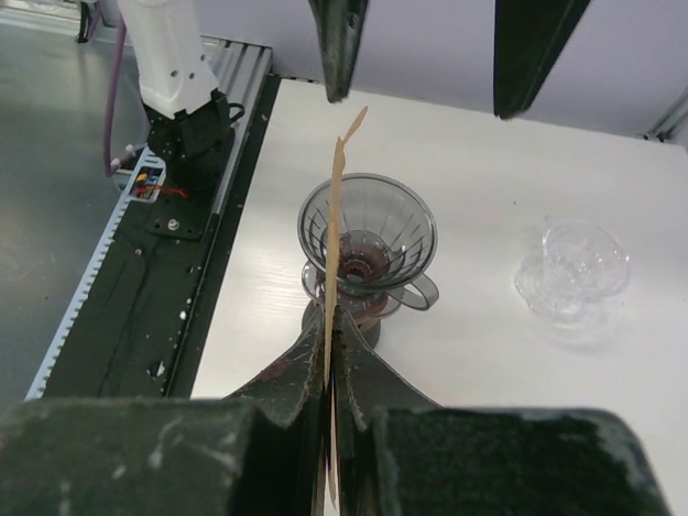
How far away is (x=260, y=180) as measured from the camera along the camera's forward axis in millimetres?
601

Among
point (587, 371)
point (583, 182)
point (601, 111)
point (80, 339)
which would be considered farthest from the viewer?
point (601, 111)

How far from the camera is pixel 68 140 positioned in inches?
23.45

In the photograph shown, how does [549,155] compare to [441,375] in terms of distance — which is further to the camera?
[549,155]

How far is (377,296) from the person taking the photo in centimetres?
32.5

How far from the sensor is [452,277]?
1.820 ft

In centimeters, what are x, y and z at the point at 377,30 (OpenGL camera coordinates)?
(5.4, 37.2, -70.4)

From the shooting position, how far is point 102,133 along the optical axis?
611 millimetres

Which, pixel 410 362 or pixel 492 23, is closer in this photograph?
pixel 410 362

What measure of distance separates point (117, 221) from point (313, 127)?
31.1 cm

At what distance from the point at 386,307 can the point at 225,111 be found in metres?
0.301

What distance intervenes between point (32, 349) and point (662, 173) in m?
0.919

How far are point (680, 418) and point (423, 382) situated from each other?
306 mm

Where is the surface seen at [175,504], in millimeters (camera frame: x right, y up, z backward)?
(-11, -17, -29)

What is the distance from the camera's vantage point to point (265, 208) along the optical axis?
1.900 ft

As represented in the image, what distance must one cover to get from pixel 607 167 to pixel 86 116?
31.80 inches

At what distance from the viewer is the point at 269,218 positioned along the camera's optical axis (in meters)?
0.571

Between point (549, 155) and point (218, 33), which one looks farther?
point (218, 33)

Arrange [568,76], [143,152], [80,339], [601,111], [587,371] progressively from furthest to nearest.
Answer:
1. [601,111]
2. [568,76]
3. [143,152]
4. [587,371]
5. [80,339]

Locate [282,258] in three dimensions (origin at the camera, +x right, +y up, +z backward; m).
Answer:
(-0.077, 0.000, -0.543)

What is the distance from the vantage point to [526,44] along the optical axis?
140 millimetres

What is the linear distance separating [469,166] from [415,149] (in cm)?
8.7

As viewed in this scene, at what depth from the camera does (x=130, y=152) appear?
0.594m
